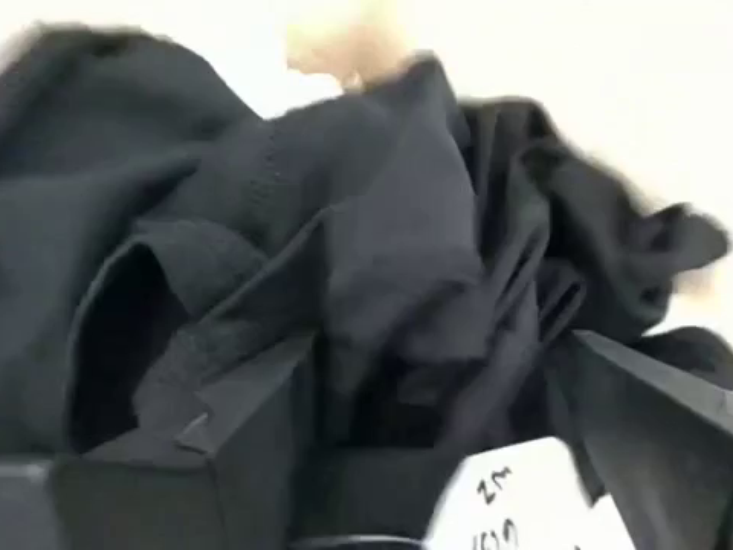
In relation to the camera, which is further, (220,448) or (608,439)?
(608,439)

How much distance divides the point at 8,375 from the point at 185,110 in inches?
2.48

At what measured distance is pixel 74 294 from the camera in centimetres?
9.8

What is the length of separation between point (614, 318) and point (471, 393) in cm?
4.8

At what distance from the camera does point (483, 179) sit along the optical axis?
0.366 feet

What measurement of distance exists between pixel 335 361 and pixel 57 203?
2.40 inches

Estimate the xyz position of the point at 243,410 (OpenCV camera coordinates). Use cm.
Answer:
(-1.7, 1.9, 7.2)

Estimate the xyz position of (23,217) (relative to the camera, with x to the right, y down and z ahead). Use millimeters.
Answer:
(-65, -11, 99)

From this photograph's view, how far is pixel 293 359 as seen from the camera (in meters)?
0.09

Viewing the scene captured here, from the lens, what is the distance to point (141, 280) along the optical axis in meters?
0.10

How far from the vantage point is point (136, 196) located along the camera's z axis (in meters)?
0.10

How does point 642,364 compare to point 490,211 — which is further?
point 490,211

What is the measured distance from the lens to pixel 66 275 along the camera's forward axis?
0.10 meters

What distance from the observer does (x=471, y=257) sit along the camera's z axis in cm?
9.3

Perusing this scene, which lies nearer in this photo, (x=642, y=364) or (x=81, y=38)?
(x=642, y=364)

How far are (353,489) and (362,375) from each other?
0.067ft

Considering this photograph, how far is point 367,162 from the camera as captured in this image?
0.323ft

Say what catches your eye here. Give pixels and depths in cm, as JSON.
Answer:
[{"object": "black garment", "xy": [365, 229], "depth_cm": 9.3}]
